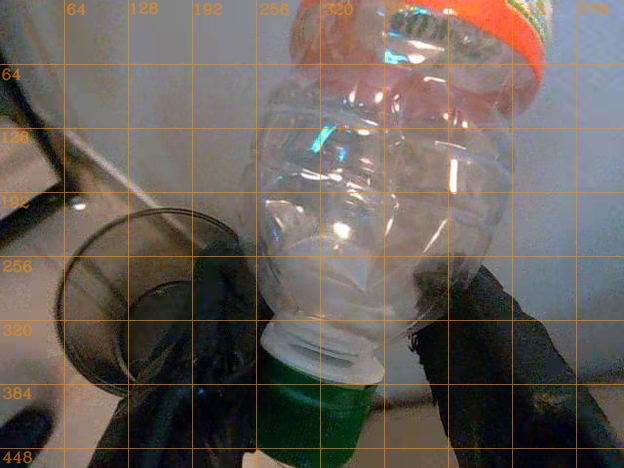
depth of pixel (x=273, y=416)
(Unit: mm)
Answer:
72 mm
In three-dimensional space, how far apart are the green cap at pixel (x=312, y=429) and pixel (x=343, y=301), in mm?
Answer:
24 mm
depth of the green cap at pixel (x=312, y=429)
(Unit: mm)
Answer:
71 mm
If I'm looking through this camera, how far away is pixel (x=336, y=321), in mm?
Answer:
70 mm
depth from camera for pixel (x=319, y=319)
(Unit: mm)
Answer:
71 mm
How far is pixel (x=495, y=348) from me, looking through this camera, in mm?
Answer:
64 mm
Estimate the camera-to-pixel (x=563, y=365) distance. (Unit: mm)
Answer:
62 mm
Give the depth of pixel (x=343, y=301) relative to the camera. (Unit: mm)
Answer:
70 mm
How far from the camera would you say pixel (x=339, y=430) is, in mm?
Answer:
72 mm
